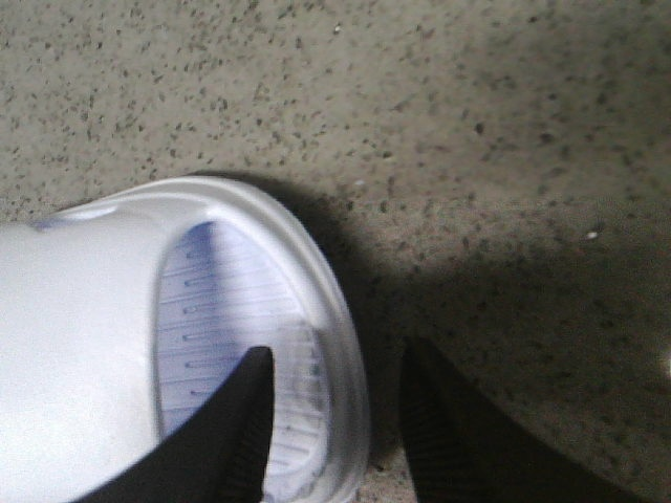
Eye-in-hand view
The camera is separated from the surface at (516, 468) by seven centimetres.
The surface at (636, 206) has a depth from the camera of twelve centimetres.
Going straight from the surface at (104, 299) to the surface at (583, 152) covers twelve centimetres.
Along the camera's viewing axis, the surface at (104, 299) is thirteen centimetres out.
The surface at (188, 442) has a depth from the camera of eight centimetres.
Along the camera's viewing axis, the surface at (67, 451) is thirteen centimetres out.
